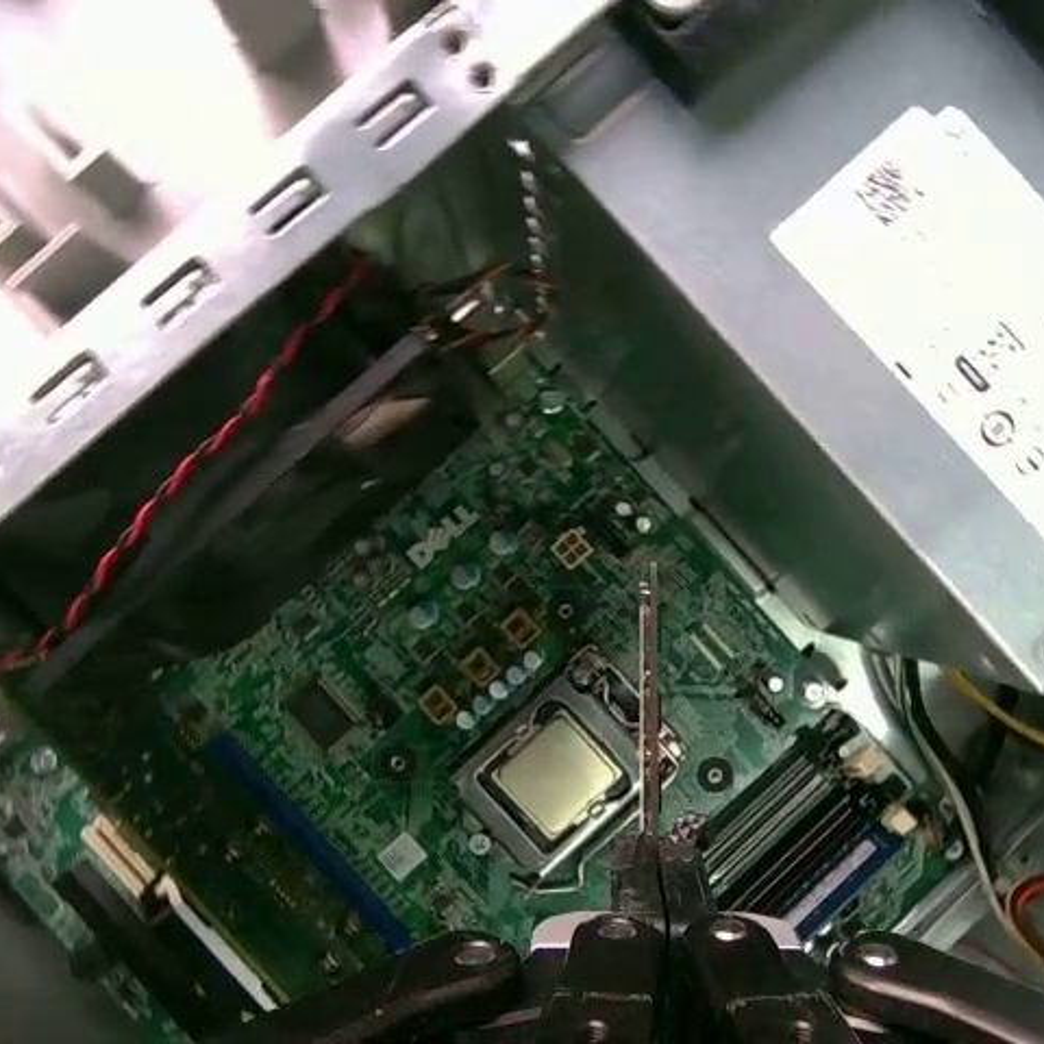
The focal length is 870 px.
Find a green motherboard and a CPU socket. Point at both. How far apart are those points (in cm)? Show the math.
Green motherboard: at (403, 766), depth ≈ 28.6 cm
CPU socket: at (549, 781), depth ≈ 28.2 cm
Gap across the image ≈ 4.9 cm
Depth gap = 28.6 - 28.2 = 0.4 cm
Total distance = √(gap across the image² + depth gap²) = √(4.9² + 0.4²) = 4.9 cm
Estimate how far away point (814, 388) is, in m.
0.153
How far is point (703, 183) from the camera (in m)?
0.153
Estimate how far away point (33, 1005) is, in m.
0.257
